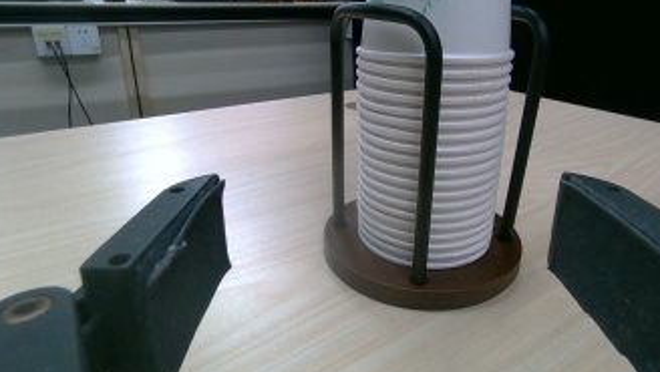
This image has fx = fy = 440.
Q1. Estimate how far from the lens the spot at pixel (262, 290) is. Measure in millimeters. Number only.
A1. 214

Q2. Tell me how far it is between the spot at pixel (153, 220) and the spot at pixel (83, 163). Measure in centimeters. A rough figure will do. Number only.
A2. 34

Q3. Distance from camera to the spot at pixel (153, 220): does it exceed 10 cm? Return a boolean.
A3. False

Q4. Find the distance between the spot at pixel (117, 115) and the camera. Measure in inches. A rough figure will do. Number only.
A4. 59

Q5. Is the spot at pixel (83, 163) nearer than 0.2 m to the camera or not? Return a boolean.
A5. False

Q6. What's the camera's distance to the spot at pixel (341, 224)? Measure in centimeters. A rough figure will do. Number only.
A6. 25

